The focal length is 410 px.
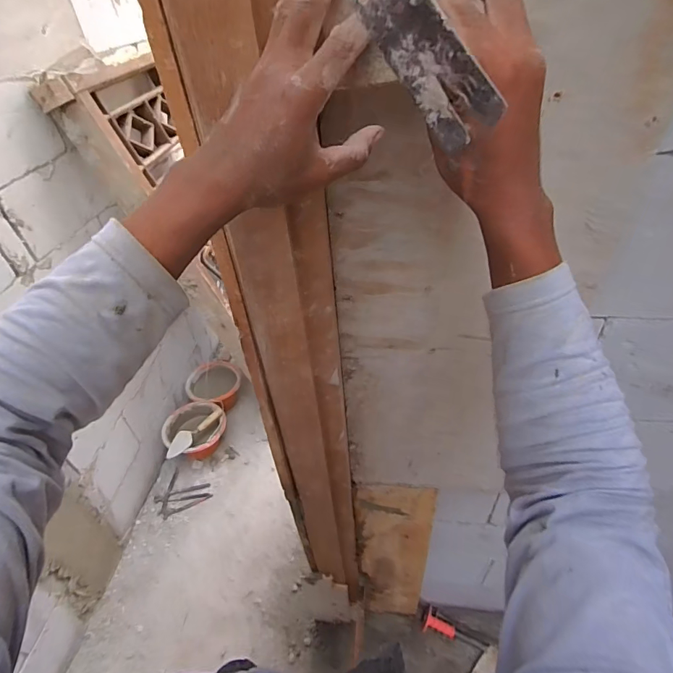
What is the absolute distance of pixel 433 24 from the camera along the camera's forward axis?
14.6 centimetres

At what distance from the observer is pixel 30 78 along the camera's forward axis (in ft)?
3.624

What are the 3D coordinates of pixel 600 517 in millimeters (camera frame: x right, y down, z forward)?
(184, 126, 285)

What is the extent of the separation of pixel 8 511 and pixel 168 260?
7.08 inches

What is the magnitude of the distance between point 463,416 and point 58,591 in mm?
1318

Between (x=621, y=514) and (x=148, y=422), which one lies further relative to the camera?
(x=148, y=422)

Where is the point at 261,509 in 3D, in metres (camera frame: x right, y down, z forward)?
(-0.293, 0.675, 1.598)

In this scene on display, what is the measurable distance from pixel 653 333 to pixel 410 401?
336 millimetres

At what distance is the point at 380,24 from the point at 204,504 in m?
1.776

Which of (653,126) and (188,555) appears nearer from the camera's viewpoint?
(653,126)

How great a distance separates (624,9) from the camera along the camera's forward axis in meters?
0.315

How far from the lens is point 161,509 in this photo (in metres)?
1.642

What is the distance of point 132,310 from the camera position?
29.4 cm

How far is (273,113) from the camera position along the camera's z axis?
268 mm

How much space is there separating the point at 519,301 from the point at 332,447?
489mm

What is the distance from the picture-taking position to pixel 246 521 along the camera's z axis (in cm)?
156.9

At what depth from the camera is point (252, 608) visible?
1382mm

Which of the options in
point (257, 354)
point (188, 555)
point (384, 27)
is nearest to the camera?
point (384, 27)

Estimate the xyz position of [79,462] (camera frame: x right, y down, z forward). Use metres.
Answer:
(-0.791, 0.386, 1.256)

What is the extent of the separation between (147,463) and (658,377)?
5.562 ft

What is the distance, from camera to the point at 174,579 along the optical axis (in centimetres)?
145.3

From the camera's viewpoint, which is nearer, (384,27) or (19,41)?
(384,27)

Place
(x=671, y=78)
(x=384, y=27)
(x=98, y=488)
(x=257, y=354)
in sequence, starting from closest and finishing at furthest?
1. (x=384, y=27)
2. (x=671, y=78)
3. (x=257, y=354)
4. (x=98, y=488)
